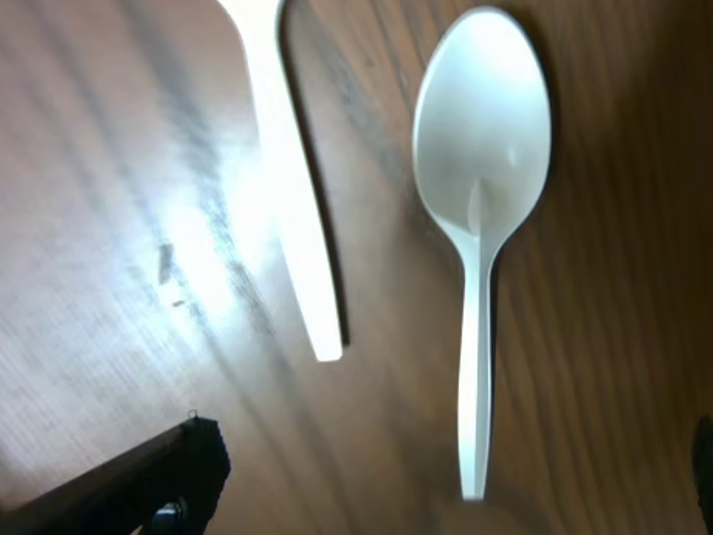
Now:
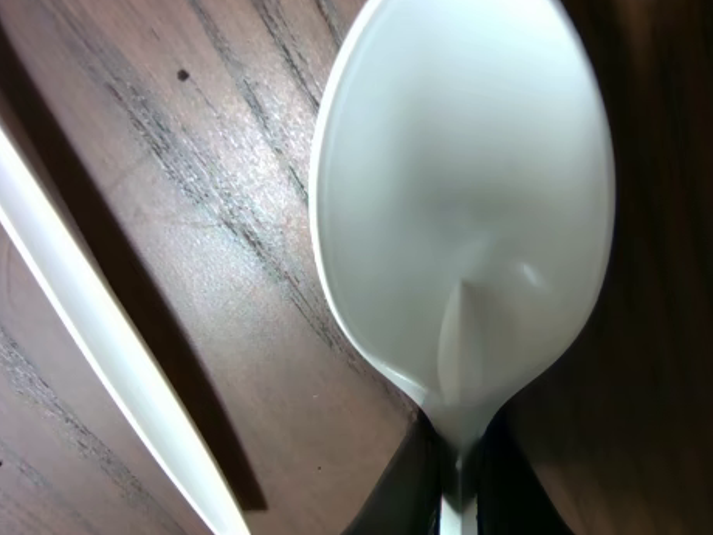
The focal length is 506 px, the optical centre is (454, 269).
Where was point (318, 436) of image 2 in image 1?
[394, 287]
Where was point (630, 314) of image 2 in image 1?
[577, 207]
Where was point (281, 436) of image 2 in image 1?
[371, 287]
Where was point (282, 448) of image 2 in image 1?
[370, 296]
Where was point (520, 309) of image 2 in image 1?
[521, 196]
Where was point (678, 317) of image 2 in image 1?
[602, 210]
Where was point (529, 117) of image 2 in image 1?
[531, 94]
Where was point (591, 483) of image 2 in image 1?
[555, 327]
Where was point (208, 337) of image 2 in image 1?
[343, 213]
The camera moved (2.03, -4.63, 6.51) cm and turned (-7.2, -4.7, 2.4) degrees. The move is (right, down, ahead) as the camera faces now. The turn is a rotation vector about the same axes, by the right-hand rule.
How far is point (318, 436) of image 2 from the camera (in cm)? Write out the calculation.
Same point in image 1: (394, 287)
Lens distortion: small
Corrected for the turn = (394, 287) rotated by (7.2, 4.7, -2.4) degrees = (435, 225)
Disparity in y = 225 - 436 = -211 px
Pixels from centre = 225 - 269 = -44 px
Depth = (focal length × move down - pixels from centre × move ahead) / disparity = (506 × (-4.63) - (-44) × 6.51) / (-211) = (-2342.78 - (-286.44)) / (-211) = -2056.34 / (-211) = 9.7 cm
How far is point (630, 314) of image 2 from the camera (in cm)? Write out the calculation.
Same point in image 1: (577, 207)
Lens distortion: small
Corrected for the turn = (577, 207) rotated by (7.2, 4.7, -2.4) degrees = (621, 132)
Disparity in y = 132 - 314 = -182 px
Pixels from centre = 132 - 269 = -137 px
Depth = (focal length × move down - pixels from centre × move ahead) / disparity = (506 × (-4.63) - (-137) × 6.51) / (-182) = (-2342.78 - (-891.87)) / (-182) = -1450.91 / (-182) = 8.0 cm
